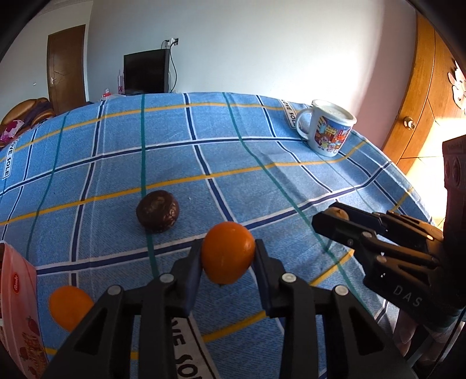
- After mirroring the image horizontally, which of the two has the smaller x coordinate, the dark brown round fruit seen at (157, 212) or the small orange seen at (229, 245)?
= the small orange
- With only the camera's flash as light, would the TV receive more flash light than the dark brown round fruit seen at (157, 212)?
= no
- Imagine a barrier running down the left edge of the frame. Which would be nearer to it sideways, the small orange seen at (229, 245) or the TV?
= the TV
- Discarding the one that sits lower in the picture, which of the small orange seen at (229, 245) or the TV is kept?
= the TV
